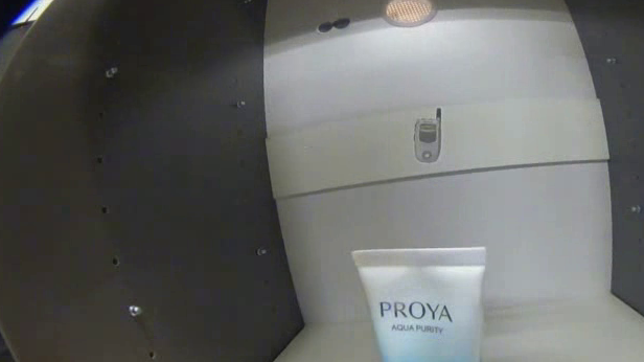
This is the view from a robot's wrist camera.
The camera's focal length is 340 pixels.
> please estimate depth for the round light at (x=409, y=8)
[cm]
34.0 cm
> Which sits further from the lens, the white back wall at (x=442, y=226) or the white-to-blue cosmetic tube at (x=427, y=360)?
the white back wall
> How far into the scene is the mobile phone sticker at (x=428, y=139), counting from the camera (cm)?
30.9 cm
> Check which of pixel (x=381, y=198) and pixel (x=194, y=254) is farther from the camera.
pixel (x=381, y=198)
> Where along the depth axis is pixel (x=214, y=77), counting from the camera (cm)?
29.3 cm
